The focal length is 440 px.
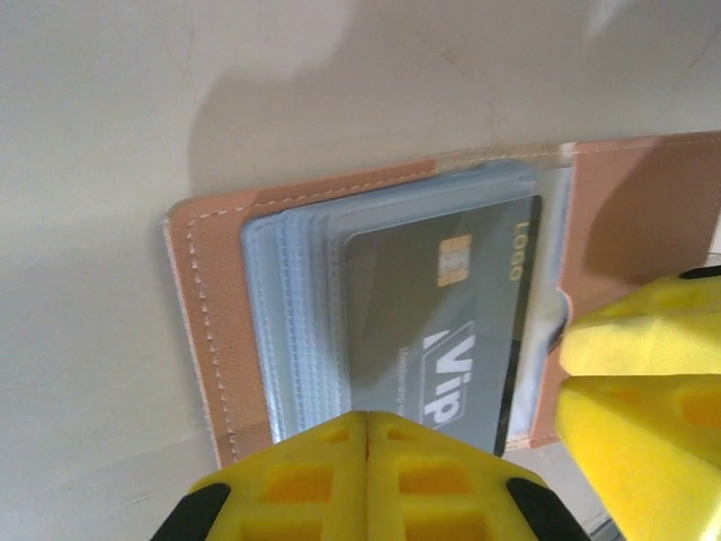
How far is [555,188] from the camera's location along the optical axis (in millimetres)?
115

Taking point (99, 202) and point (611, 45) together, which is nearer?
point (99, 202)

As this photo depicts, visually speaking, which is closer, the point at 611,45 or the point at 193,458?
the point at 193,458

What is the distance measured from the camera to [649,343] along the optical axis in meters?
0.109

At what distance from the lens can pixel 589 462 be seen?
9.2cm

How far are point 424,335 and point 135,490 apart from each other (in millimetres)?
70

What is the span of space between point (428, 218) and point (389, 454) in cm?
4.6

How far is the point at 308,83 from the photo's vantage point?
0.269 ft

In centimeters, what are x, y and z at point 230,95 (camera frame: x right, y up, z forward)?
(-2.2, 3.0, 7.6)

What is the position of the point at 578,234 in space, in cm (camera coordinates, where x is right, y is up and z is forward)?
(6.1, 1.0, 12.4)

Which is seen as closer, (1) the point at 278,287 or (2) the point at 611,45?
(1) the point at 278,287

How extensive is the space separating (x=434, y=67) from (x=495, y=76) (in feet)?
0.062

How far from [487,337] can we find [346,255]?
0.165 feet

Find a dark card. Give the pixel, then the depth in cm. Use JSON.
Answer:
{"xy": [434, 327], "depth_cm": 10.1}

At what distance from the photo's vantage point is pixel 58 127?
0.213ft

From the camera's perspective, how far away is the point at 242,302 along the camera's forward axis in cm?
8.3

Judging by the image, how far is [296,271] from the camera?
0.081m

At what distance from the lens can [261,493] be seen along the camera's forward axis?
0.063m
